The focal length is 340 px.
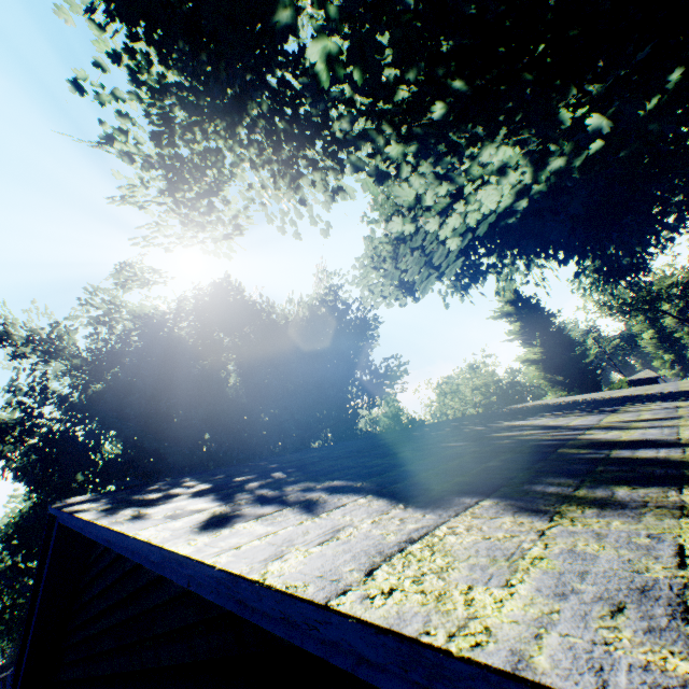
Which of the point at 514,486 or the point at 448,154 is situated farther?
the point at 448,154

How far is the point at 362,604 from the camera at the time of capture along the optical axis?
2.91 feet

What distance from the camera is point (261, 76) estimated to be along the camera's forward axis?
7.47 meters

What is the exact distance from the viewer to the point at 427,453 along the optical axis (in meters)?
3.69

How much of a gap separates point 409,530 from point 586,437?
2588 mm

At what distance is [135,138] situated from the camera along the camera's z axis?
7.67 meters

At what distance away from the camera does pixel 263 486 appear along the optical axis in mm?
3182

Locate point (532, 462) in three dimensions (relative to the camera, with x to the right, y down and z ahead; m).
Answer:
(1.29, 0.81, 2.37)

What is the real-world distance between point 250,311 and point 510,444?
66.0ft

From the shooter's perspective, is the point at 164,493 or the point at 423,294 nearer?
the point at 164,493

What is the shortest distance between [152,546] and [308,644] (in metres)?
1.16

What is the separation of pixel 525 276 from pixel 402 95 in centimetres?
1000

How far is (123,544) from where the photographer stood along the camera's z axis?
214cm

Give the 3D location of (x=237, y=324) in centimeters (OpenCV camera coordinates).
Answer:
(-679, -126, 2184)

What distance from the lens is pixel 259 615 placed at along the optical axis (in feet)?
4.13

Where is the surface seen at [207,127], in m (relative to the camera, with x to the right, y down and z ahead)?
(-3.57, -5.65, 8.97)

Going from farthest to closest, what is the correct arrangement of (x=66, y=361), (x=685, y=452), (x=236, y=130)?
(x=66, y=361)
(x=236, y=130)
(x=685, y=452)

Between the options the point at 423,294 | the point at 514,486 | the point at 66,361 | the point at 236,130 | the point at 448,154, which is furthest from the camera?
the point at 66,361

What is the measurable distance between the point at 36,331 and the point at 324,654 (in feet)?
77.5

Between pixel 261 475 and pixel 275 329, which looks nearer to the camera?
pixel 261 475

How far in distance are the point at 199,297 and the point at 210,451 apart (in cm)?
1019

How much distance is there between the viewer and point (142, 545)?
1.90 metres

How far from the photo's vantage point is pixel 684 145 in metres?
13.7
